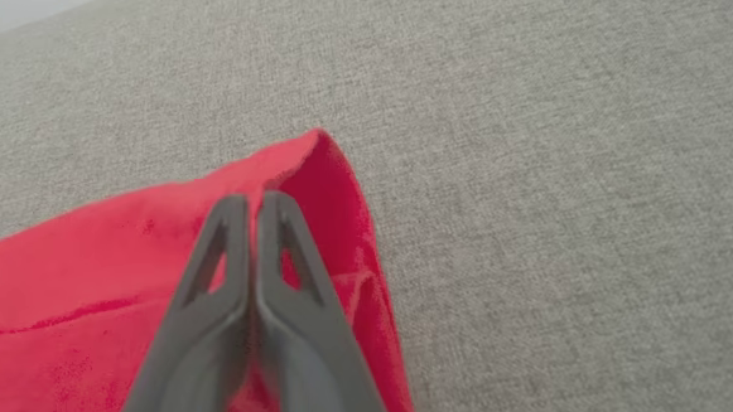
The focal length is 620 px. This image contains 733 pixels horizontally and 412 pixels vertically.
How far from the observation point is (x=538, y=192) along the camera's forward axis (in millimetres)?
165

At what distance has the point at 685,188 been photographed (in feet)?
0.52

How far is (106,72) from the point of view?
25.5 centimetres

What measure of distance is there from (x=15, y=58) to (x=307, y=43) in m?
0.17

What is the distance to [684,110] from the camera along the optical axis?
0.17 m

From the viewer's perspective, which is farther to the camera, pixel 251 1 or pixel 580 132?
pixel 251 1

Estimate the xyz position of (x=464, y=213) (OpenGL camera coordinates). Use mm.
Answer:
(25, -2, -165)

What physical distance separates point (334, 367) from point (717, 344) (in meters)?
0.10

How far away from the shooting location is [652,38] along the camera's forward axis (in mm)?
195

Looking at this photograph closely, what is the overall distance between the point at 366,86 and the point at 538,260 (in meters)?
0.09

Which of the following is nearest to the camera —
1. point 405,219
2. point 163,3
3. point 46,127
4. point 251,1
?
point 405,219

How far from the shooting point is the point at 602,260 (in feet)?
0.49

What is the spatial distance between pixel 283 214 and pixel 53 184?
5.78 inches

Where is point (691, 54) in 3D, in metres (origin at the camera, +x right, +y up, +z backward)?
(0.091, 0.043, -0.188)

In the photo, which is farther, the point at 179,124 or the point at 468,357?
the point at 179,124

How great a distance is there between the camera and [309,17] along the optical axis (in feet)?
0.81

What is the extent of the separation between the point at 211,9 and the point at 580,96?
0.556 ft

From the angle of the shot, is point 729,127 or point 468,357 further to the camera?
point 729,127

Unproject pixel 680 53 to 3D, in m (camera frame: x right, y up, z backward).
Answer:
(0.088, 0.044, -0.188)

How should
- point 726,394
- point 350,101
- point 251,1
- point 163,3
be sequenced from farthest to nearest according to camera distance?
point 163,3, point 251,1, point 350,101, point 726,394

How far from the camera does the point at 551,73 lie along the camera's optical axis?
0.19m

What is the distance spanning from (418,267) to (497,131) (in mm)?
50

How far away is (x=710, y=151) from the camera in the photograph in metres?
0.16
